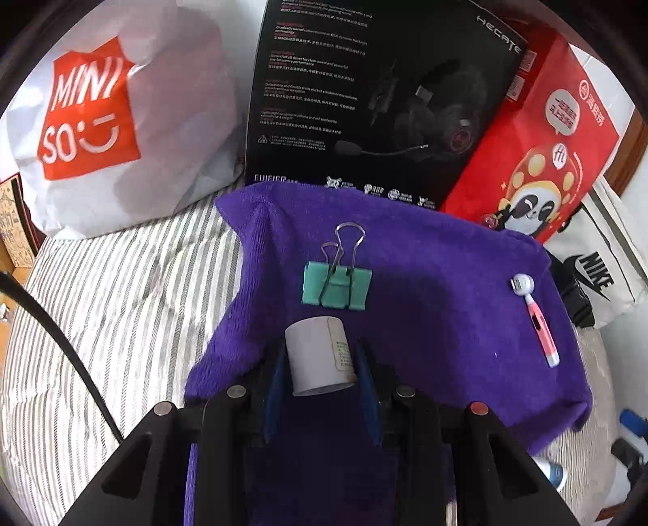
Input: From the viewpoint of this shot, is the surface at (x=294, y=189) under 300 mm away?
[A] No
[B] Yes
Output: [B]
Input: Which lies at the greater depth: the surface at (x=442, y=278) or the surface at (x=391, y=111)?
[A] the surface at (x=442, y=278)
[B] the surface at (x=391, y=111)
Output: [A]
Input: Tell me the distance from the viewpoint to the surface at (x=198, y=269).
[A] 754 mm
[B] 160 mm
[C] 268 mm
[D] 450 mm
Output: [B]
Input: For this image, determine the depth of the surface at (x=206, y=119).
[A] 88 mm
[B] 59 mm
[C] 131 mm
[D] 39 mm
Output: [C]
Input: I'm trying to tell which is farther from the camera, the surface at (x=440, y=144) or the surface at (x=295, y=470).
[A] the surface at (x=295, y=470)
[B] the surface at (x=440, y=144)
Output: [B]
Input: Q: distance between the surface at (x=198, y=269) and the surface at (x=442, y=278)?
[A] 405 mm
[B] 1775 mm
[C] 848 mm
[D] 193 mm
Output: [D]
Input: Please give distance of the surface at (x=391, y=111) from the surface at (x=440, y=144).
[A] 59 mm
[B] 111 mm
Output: [A]
